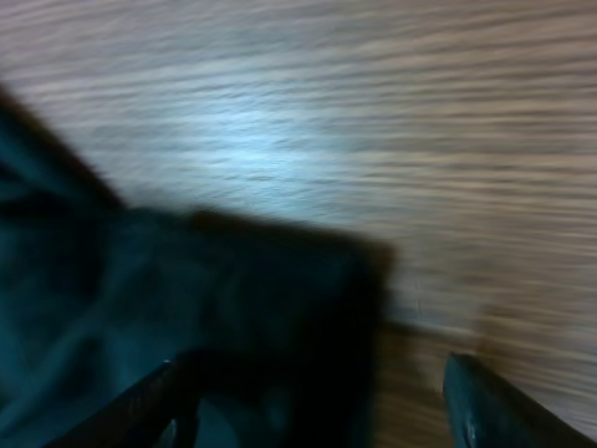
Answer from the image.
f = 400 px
The approach-axis offset between the TCP and the black cloth near (162,324) is 3cm.
The lateral correction needed for the black cloth near (162,324) is to the left.
